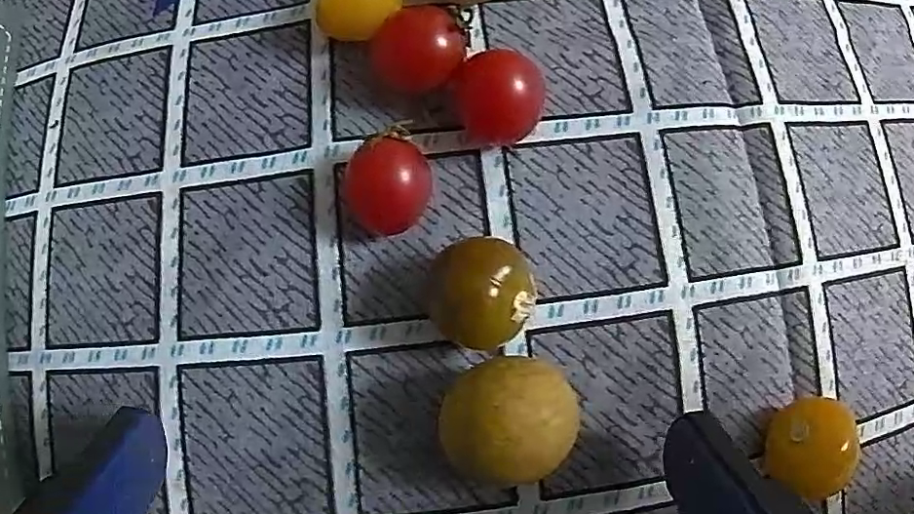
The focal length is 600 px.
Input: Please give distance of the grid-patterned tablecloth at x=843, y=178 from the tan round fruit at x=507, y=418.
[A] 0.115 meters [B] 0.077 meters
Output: [A] 0.115 meters
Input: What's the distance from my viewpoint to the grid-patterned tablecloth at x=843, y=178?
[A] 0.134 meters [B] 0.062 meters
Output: [A] 0.134 meters
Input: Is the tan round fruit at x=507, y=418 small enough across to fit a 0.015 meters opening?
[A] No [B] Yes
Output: [A] No
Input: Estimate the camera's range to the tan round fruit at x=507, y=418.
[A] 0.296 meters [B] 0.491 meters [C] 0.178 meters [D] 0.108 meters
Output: [D] 0.108 meters
